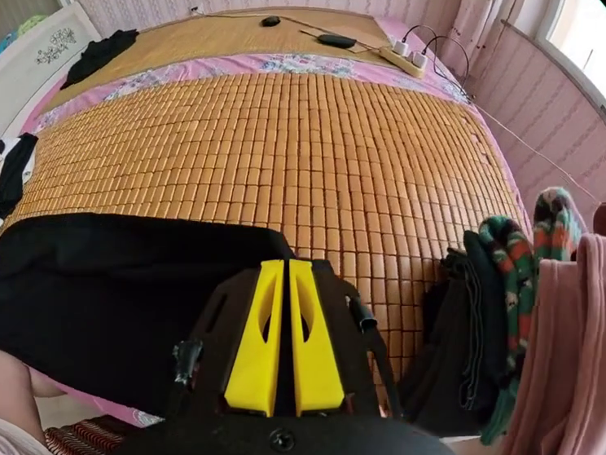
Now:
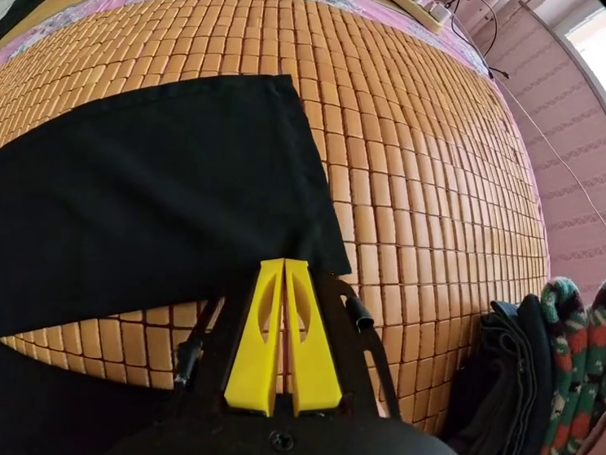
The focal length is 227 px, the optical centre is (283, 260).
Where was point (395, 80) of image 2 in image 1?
[372, 122]
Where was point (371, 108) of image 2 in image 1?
[351, 142]
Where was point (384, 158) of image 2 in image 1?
[357, 168]
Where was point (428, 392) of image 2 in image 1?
[400, 308]
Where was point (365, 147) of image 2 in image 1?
[345, 163]
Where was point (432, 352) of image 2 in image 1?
[397, 277]
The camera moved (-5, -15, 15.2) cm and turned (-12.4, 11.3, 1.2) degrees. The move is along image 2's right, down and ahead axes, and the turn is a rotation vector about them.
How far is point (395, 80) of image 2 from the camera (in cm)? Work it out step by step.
In image 1: (372, 122)
Lens distortion: too large to triangulate
Depth ≈ 24.6 cm
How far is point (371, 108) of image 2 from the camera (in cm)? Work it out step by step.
In image 1: (351, 142)
Lens distortion: too large to triangulate
Depth ≈ 22.7 cm
